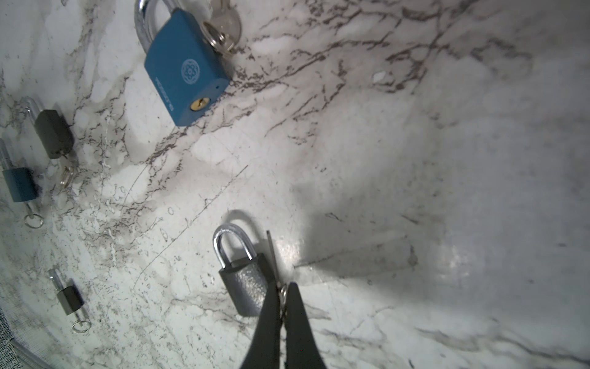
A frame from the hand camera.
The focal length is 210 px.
Which object, point 134,66 or point 370,182, has more distance to the camera?
Point 134,66.
Which object, point 496,101 or point 79,25, has more distance to the camera?
Point 79,25.
Which object, point 80,82 or point 412,38, has more distance to the camera?
Point 80,82.
What distance is point 303,178 from the camera at?
3.9 in.
How far is point 80,82 located from point 134,66?
2.6 in.
